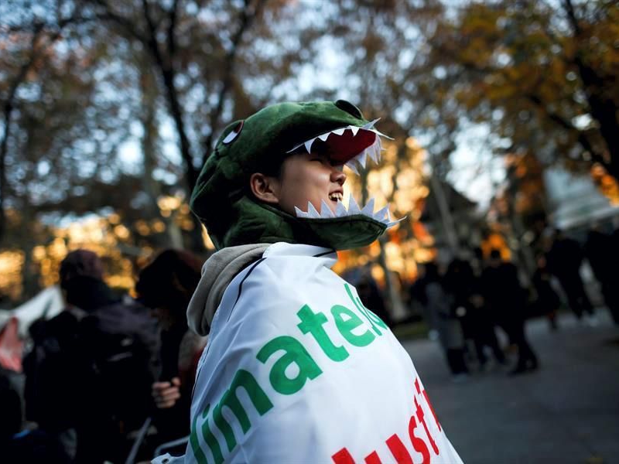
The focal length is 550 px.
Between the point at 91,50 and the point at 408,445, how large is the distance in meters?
9.76

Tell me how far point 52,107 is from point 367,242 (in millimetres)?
10124

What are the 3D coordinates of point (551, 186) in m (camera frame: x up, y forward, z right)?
(2.46, 29.70, 13.14)

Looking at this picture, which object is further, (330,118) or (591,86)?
(591,86)

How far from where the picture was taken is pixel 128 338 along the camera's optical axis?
9.92ft

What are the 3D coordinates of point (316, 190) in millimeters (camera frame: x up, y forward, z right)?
(111, 1474, 20)

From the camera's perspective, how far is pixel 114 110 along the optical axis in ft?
40.1

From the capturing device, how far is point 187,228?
23.6 m

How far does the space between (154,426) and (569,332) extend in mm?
8980

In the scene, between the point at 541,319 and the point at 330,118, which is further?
the point at 541,319

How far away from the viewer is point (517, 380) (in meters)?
6.90

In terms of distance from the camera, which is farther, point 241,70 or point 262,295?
point 241,70

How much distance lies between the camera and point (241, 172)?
5.06 ft

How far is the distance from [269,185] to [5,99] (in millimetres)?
9564

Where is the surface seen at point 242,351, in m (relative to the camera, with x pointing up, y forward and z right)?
(-0.24, 1.12, -0.14)

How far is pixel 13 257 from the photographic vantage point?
25.9 m

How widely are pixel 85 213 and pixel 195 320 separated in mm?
18571

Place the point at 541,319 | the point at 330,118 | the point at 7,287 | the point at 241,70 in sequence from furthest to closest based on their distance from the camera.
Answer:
the point at 7,287
the point at 541,319
the point at 241,70
the point at 330,118

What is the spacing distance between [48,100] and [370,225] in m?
10.0

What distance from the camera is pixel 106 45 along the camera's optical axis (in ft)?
30.4

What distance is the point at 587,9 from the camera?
6.36 meters

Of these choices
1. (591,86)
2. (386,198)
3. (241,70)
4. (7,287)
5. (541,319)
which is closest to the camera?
(591,86)

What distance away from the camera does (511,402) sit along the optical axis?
5802 millimetres
